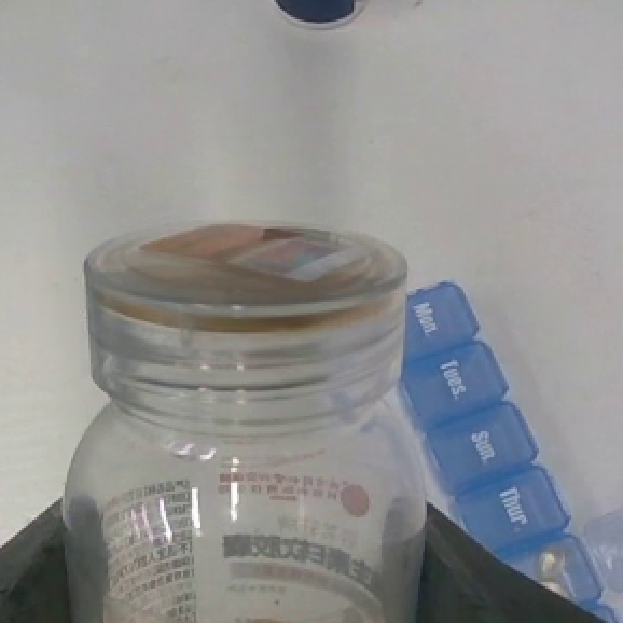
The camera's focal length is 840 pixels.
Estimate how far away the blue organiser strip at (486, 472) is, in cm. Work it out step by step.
Actual size ≈ 3.9 cm
Endpoints: (448, 490), (538, 448)
Apparent size = √((538 − 448)² + (490 − 448)²) = 99 px
Depth = focal length × actual size ÷ apparent size = 840 × 3.9 ÷ 99 = 33.1 cm
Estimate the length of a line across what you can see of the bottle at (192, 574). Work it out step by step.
Actual size ≈ 4.7 cm
Endpoints: (70, 574), (417, 574)
Apparent size = 417 − 70 = 347 px
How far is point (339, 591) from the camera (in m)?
0.102
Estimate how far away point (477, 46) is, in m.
0.424
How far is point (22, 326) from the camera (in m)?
0.382
